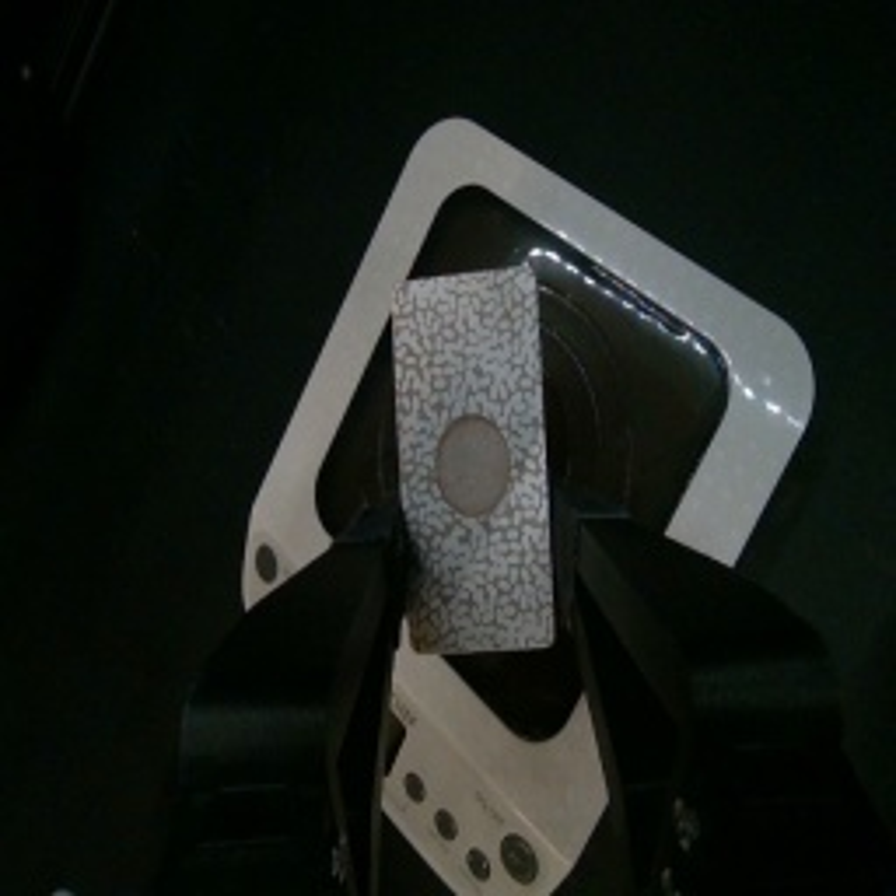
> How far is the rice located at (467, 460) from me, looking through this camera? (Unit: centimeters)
about 12.9 cm
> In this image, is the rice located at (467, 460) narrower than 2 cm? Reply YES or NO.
NO
